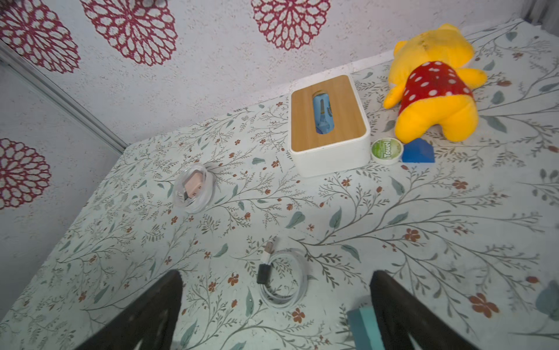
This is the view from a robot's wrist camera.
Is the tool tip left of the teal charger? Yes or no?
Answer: Yes.
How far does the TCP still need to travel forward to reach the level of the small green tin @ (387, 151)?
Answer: 22.7 cm.
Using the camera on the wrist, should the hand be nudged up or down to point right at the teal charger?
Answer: Down.
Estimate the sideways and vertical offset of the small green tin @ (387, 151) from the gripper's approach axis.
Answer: 17.1 cm right, then 2.2 cm down.
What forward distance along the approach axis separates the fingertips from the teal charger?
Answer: 4.3 cm.
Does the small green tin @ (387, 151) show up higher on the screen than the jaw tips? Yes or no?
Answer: Yes.
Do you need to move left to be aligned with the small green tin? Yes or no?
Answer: No.
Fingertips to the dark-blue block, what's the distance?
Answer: 29.1 cm.
